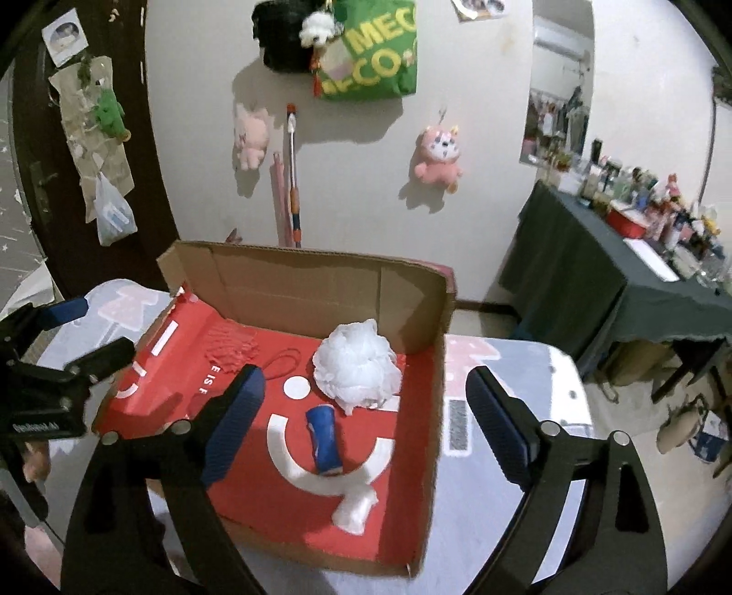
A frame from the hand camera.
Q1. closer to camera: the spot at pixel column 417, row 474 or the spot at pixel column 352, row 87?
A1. the spot at pixel column 417, row 474

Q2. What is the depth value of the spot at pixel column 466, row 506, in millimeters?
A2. about 205 millimeters

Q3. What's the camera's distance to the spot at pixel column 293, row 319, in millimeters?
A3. about 360 millimeters

